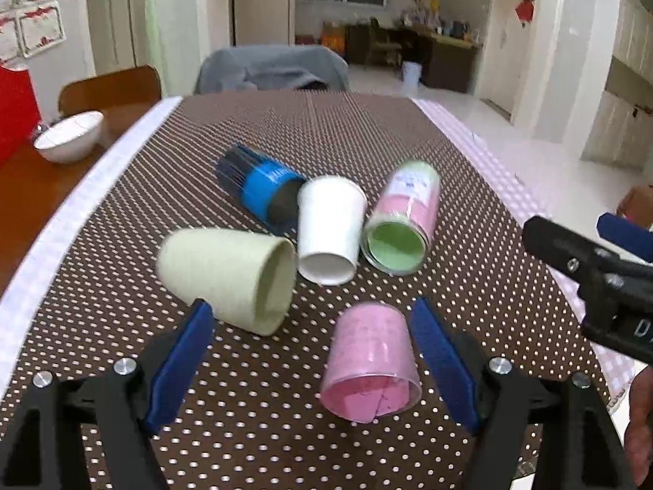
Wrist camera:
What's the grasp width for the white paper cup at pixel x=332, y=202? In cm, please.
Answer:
For the white paper cup at pixel x=332, y=202, the width is 6 cm.
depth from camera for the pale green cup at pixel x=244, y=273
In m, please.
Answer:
The depth of the pale green cup at pixel x=244, y=273 is 0.21 m.
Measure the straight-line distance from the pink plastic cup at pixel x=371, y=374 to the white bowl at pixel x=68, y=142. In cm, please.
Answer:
The Euclidean distance from the pink plastic cup at pixel x=371, y=374 to the white bowl at pixel x=68, y=142 measures 62 cm.
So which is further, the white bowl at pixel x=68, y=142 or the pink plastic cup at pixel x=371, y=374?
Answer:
In this photo, of the white bowl at pixel x=68, y=142 and the pink plastic cup at pixel x=371, y=374, the more distant one is the white bowl.
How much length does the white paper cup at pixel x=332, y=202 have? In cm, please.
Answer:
Measured along its longest side, the white paper cup at pixel x=332, y=202 is about 11 cm.
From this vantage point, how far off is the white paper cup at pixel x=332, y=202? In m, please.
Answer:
The white paper cup at pixel x=332, y=202 appears at a camera distance of 0.30 m.
